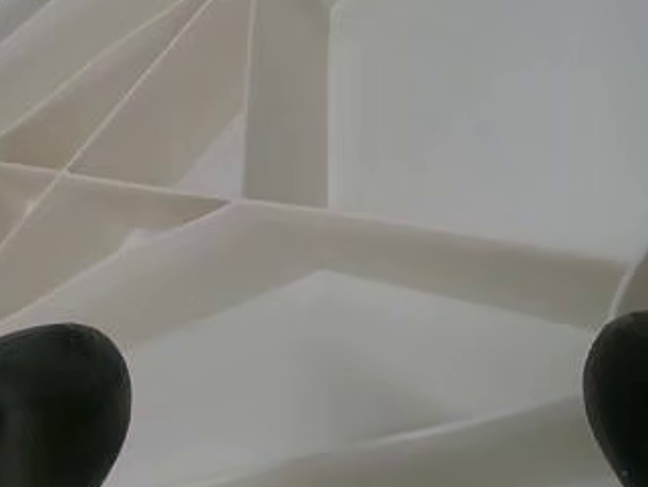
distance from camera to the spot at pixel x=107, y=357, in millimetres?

Approximately 97mm.

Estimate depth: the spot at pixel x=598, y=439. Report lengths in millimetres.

Around 100mm.

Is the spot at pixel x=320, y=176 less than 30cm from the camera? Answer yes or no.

yes

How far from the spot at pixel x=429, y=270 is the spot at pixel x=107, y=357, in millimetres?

The distance is about 76mm.

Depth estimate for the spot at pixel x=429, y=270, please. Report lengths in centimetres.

I'd estimate 16cm.

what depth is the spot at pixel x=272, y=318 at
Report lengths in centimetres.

Looks like 18cm.

